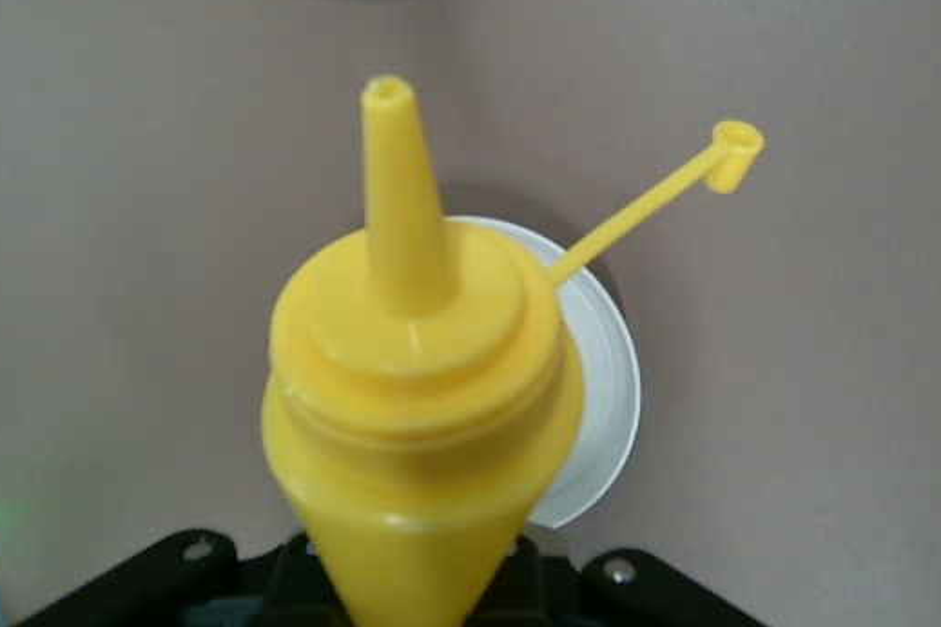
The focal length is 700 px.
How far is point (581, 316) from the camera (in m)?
0.402
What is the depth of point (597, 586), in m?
0.106
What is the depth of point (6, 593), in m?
0.569
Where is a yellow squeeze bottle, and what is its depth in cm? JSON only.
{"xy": [414, 401], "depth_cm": 8.3}
